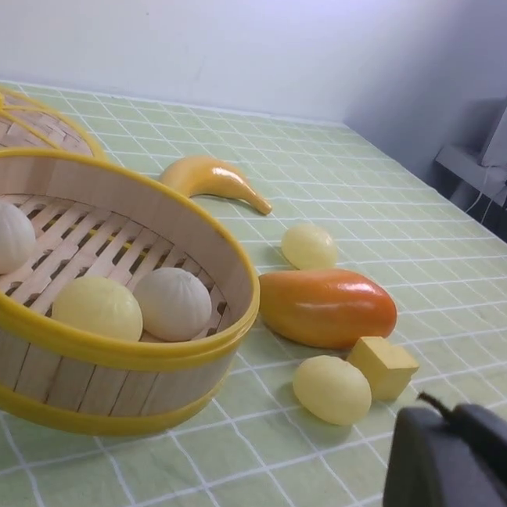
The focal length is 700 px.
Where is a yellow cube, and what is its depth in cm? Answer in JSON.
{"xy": [386, 364], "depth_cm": 51.1}
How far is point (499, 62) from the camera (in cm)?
125.4
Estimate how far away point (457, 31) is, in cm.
114.2
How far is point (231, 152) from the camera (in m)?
0.852
